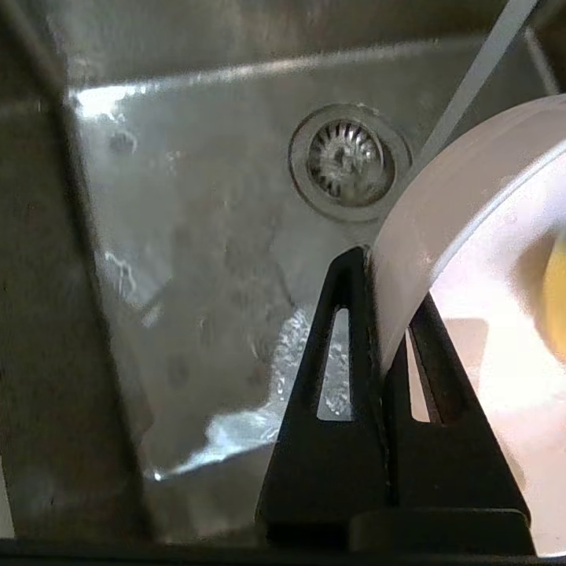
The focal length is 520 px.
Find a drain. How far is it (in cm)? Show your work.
Position in the image: (349, 156)
Endpoints: (292, 138), (395, 181)
Size in pixels = sqrt((395 - 292)^2 + (181 - 138)^2) = 112 px
Actual size ≈ 10.0 cm
Distance = focal length * actual size / size in pixels = 520 * 10.0 / 112 = 46.4 cm
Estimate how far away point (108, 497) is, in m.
0.30
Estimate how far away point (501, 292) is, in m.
0.16
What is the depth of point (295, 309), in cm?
42.9
